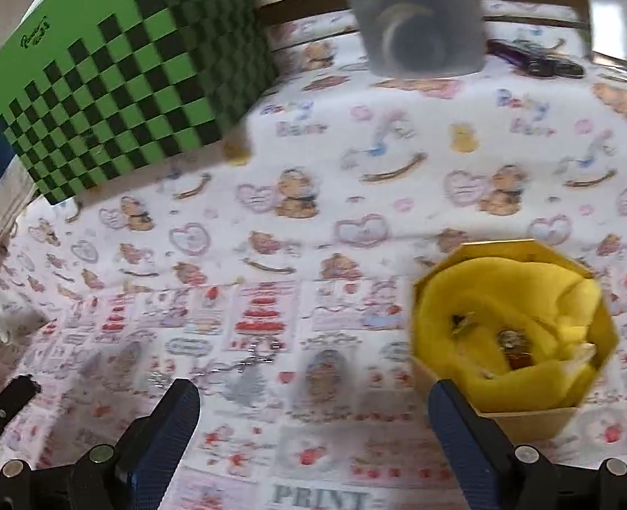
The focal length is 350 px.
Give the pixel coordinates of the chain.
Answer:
(225, 369)

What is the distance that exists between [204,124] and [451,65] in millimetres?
143

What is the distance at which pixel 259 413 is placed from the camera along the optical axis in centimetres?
20.2

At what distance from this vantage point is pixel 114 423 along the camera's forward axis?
211 millimetres

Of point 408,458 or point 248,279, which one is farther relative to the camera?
point 248,279

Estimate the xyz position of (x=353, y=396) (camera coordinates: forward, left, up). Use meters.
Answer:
(0.195, -0.024, -0.085)

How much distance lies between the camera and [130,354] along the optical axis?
26.6 centimetres

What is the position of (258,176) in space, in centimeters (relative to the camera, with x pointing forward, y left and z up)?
(21.3, 3.4, 5.0)

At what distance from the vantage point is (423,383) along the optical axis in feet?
0.55

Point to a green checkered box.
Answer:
[129,74]

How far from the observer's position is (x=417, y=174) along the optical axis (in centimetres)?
19.6

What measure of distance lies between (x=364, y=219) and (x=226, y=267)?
0.12 metres

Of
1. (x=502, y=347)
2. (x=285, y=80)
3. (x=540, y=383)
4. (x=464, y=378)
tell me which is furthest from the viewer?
(x=285, y=80)

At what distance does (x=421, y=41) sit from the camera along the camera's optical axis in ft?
0.54

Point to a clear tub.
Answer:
[410, 7]

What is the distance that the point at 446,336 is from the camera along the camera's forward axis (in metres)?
0.18

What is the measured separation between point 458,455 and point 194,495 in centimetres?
16.9

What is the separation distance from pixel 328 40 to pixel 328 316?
0.726ft

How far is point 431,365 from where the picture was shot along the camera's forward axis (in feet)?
0.53

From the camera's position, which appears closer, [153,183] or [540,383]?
[540,383]
